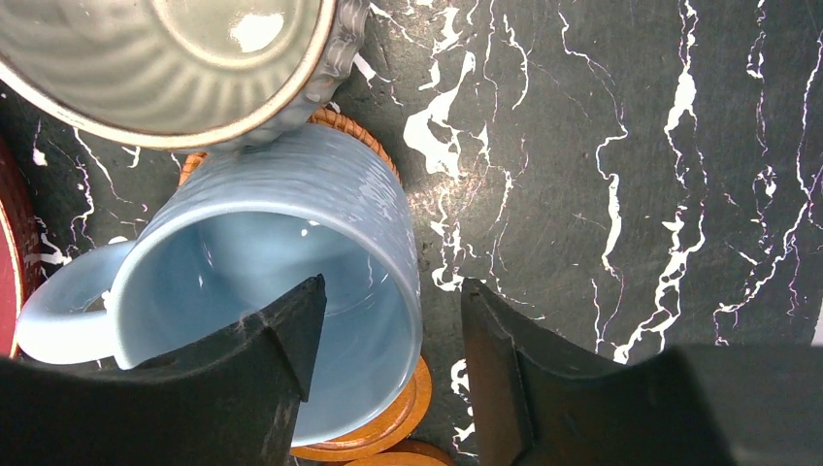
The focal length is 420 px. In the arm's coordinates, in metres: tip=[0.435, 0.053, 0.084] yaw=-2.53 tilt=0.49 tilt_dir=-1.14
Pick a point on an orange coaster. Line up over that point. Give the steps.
Orange coaster: at (389, 427)
Going straight down, the gripper lands at: (390, 287)
Offset right in the image: about 0.001 m
Offset up in the image: about -0.135 m
Image right, in the arm's axes = (cos(yaw), sin(yaw)) = (cos(-2.53), sin(-2.53)) = (-0.819, -0.574)
Image up, in the arm's axes = (-sin(yaw), cos(yaw)) = (0.574, -0.819)
Move = offset right * image right + offset up * image up = 0.001 * (-0.819, -0.574) + (-0.135) * (0.574, -0.819) = (-0.078, 0.110) m
Goal = tip + move = (0.435, 0.053) + (-0.078, 0.110) = (0.357, 0.163) m
Distance to move = sqrt((-0.078)^2 + 0.110^2) = 0.135 m
Lined up already (within 0.02 m)? 0.135 >= 0.02, so no
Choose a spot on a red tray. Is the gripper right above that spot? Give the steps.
Red tray: at (18, 225)
Going straight down, the gripper lands at: (390, 287)
Offset right in the image: about -0.152 m
Offset up in the image: about 0.011 m
Image right, in the arm's axes = (cos(yaw), sin(yaw)) = (cos(-2.53), sin(-2.53)) = (-0.819, -0.574)
Image up, in the arm's axes = (-sin(yaw), cos(yaw)) = (0.574, -0.819)
Move = offset right * image right + offset up * image up = -0.152 * (-0.819, -0.574) + 0.011 * (0.574, -0.819) = (0.131, 0.078) m
Goal = tip + move = (0.435, 0.053) + (0.131, 0.078) = (0.566, 0.131) m
Distance to move = sqrt(0.131^2 + 0.078^2) = 0.152 m
Lined up (within 0.02 m)? 0.152 >= 0.02, so no
